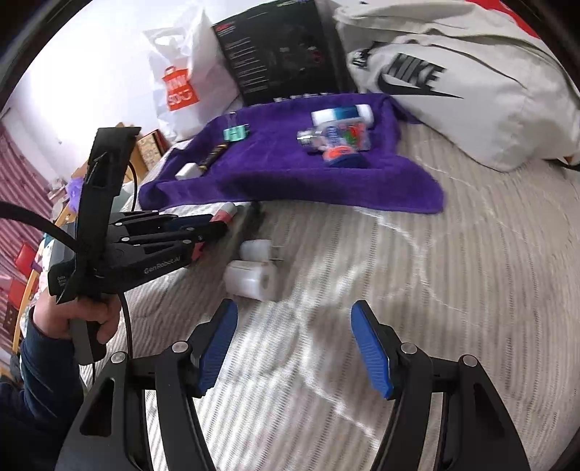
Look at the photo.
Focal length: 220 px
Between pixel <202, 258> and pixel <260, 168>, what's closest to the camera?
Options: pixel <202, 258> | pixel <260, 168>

pixel <202, 258>

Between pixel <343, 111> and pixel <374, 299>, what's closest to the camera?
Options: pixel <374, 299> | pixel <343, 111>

pixel <374, 299>

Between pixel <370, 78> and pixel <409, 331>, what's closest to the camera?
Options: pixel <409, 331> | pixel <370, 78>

pixel <409, 331>

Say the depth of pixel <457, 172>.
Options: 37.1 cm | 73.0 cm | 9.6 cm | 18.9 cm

18.9 cm

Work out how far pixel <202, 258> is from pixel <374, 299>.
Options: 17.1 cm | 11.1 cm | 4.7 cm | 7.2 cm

17.1 cm

